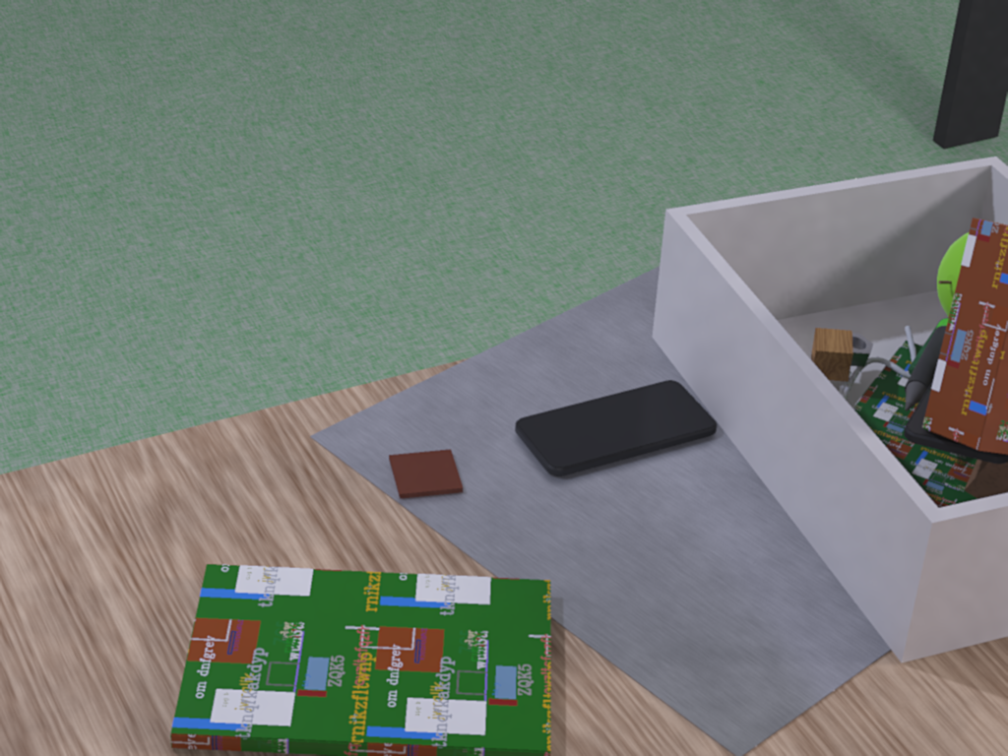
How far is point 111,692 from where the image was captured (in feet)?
4.187

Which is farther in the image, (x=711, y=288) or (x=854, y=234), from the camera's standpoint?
(x=854, y=234)

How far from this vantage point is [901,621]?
132.1 centimetres

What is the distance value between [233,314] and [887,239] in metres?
1.659

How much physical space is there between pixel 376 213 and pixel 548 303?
387 millimetres

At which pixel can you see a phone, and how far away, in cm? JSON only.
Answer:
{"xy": [614, 427], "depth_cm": 151.4}

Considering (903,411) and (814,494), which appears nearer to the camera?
(814,494)

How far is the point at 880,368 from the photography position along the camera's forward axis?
160.3cm

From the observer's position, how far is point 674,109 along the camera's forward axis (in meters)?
3.761

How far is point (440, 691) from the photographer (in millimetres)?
1272

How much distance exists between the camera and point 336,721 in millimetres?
1246

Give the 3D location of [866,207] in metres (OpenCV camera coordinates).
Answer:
(0.293, -0.138, 1.620)

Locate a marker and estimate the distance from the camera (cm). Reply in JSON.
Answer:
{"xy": [925, 367], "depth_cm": 149.9}

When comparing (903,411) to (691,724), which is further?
(903,411)

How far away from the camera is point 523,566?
1.392m

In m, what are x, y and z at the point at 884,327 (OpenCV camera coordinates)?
(0.313, -0.042, 1.653)

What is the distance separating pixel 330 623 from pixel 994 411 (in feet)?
1.503

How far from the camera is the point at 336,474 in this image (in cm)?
146.7

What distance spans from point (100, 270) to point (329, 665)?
2039mm
